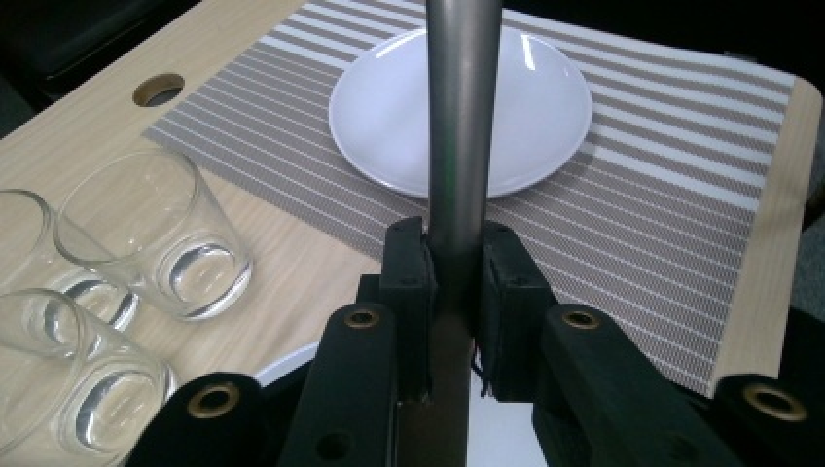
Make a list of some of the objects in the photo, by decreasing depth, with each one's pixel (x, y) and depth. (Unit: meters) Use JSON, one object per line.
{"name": "white plate", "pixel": [378, 113], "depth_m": 0.344}
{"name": "striped placemat", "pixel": [648, 224], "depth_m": 0.274}
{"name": "clear drinking glass", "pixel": [148, 220], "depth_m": 0.272}
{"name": "white plate", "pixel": [499, 434], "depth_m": 0.206}
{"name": "clear drinking glass", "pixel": [74, 390], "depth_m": 0.168}

